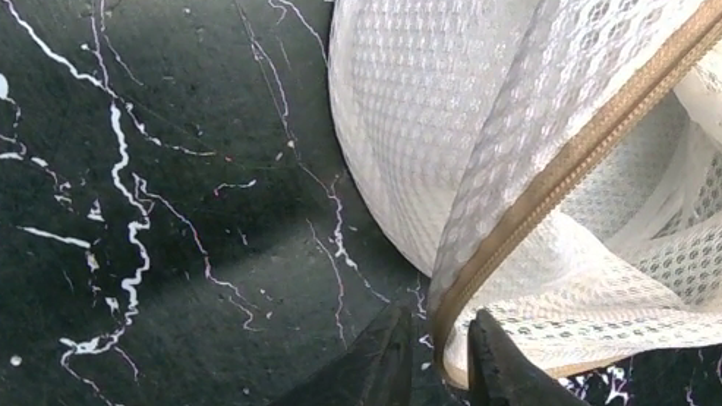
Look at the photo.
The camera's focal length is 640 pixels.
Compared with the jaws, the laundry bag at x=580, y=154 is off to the right.
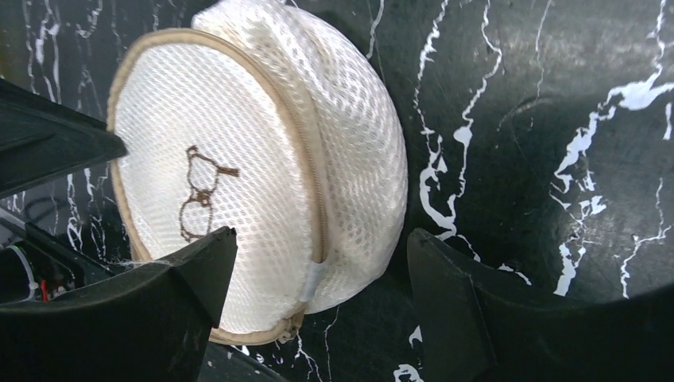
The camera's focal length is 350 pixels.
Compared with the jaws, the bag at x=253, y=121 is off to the left.
